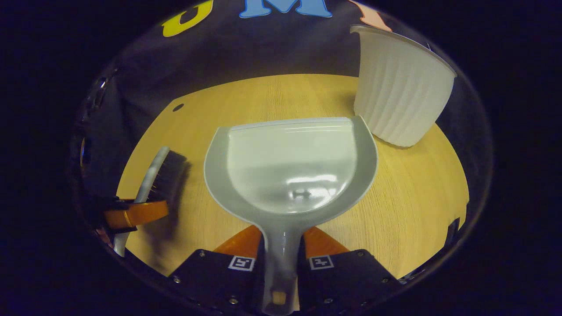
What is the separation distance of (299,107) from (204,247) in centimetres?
33.6

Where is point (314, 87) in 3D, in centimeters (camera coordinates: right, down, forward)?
(10.3, -26.4, 33.1)

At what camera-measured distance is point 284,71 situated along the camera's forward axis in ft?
1.29

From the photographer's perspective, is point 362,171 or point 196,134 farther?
point 196,134

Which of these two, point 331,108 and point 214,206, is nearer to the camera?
point 214,206

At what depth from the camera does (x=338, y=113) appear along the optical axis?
0.26 metres

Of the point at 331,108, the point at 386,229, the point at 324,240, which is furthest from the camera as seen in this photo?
the point at 331,108

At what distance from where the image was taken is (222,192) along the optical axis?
5.61 inches

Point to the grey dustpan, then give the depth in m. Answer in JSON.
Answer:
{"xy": [290, 171], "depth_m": 0.164}

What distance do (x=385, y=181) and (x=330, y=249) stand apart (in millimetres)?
158

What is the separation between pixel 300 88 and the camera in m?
0.33

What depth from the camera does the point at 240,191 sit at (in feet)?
0.53

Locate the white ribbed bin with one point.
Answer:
[402,87]

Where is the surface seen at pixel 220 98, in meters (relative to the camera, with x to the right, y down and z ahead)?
(-0.169, -0.244, 0.354)

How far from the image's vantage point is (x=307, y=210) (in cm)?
14.2

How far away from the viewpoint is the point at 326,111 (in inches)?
10.54

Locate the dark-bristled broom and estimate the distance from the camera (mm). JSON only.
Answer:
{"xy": [160, 175], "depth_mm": 172}

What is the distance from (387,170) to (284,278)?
0.707ft

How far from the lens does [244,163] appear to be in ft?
0.57

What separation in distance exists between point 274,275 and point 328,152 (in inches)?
6.03
